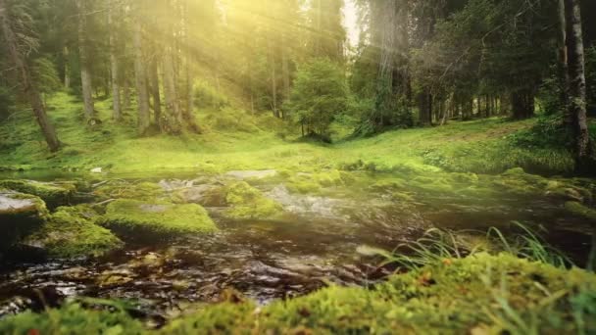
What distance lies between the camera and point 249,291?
294cm

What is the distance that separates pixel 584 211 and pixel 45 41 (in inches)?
1428

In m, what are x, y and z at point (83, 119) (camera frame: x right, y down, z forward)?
(-17.27, -3.91, 24.44)

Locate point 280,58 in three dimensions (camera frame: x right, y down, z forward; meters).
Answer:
(-2.03, -12.93, 35.84)

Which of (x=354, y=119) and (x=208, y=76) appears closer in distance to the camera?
(x=354, y=119)

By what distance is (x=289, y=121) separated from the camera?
96.7 ft

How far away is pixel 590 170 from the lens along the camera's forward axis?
7184mm

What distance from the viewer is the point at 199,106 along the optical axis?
3198cm

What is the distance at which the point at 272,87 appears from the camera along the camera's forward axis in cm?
3681

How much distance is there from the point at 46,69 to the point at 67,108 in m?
4.21

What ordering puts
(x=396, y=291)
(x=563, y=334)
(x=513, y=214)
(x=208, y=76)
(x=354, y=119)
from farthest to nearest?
(x=208, y=76)
(x=354, y=119)
(x=513, y=214)
(x=396, y=291)
(x=563, y=334)

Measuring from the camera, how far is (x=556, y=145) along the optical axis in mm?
8398

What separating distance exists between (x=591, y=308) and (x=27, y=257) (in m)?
4.95

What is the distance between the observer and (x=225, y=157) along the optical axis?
53.6 feet

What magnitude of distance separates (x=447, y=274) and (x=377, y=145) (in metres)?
16.2

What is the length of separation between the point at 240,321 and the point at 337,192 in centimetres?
631

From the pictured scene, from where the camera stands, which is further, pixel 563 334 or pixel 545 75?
pixel 545 75

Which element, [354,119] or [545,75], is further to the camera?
[354,119]

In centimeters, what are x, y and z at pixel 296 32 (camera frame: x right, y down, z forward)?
(-17, -1558, 3503)

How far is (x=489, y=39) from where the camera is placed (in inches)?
495

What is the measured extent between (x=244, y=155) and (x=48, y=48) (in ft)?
82.6

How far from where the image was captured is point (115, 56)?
21406mm

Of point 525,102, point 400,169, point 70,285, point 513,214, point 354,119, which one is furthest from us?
point 354,119
